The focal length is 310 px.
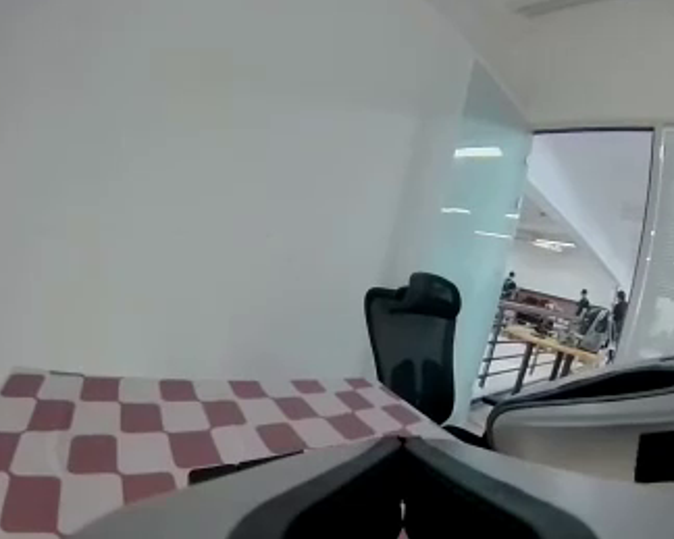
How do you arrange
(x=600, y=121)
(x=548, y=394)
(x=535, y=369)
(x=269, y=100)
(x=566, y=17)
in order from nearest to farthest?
1. (x=548, y=394)
2. (x=269, y=100)
3. (x=600, y=121)
4. (x=566, y=17)
5. (x=535, y=369)

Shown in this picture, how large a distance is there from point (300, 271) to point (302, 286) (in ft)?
0.207

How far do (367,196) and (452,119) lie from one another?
2.392ft

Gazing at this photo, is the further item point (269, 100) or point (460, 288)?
point (460, 288)

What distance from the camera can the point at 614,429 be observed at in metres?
0.071

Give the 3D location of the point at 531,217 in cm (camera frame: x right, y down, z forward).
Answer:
(194.1, -55.1, 275.9)

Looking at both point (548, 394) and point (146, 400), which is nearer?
point (548, 394)

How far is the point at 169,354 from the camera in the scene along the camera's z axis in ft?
3.539

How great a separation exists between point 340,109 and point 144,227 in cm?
87.4

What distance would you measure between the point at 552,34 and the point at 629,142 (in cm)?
113.6

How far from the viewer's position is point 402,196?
59.74 inches

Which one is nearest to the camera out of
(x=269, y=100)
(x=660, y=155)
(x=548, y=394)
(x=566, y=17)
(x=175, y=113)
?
(x=548, y=394)

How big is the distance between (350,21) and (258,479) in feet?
5.251

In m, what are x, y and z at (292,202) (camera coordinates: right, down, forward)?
(-0.178, -0.261, 1.240)

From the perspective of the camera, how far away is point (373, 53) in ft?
4.199

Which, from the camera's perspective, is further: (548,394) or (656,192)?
(656,192)

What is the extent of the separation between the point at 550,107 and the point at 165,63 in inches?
93.99

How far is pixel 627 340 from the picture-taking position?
51.49 inches

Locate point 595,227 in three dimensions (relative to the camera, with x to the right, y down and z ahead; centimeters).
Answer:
(204.5, -36.1, 197.4)

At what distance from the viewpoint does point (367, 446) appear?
0.098m

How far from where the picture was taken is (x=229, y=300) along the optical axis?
46.28 inches

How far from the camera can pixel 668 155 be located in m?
1.200

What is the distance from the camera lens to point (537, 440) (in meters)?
0.094
